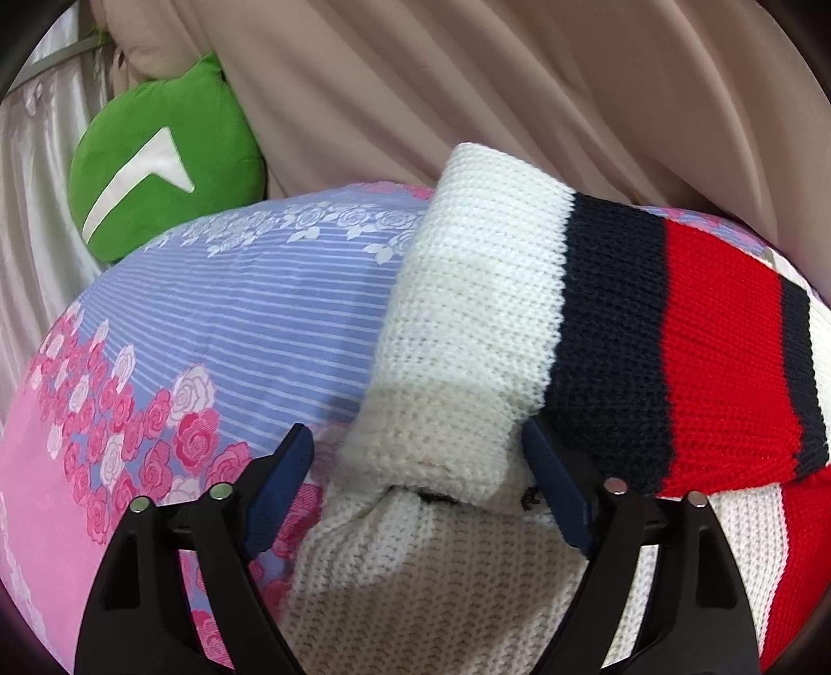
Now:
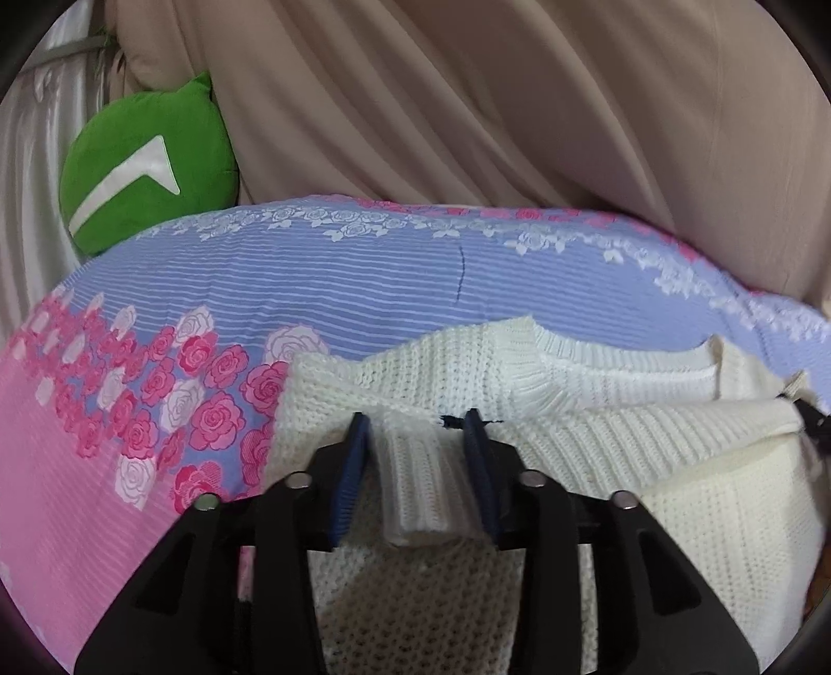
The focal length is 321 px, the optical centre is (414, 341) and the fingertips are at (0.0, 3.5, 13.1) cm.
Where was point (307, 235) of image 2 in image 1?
[340, 253]
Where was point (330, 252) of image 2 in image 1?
[372, 282]
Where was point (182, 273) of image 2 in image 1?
[184, 308]
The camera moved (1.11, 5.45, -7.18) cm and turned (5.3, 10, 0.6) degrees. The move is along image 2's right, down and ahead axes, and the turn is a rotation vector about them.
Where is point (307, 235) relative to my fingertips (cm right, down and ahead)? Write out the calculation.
Same point in image 1: (340, 253)
Lens distortion: too large to triangulate
Depth by eye ≈ 25.1 cm
Right of the camera ≈ -9.1 cm
Down from the camera ≈ -8.9 cm
Offset = (right, down, depth) - fingertips = (-9.1, -8.9, 25.1) - (0.0, 3.5, 13.1) = (-9.1, -12.4, 12.0) cm
Between the fingers? no
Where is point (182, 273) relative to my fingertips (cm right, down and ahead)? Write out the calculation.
Same point in image 1: (184, 308)
Lens distortion: too large to triangulate
Depth by eye ≈ 22.8 cm
Right of the camera ≈ -20.7 cm
Down from the camera ≈ -6.1 cm
Offset = (right, down, depth) - fingertips = (-20.7, -6.1, 22.8) - (0.0, 3.5, 13.1) = (-20.7, -9.6, 9.7) cm
Between the fingers? no
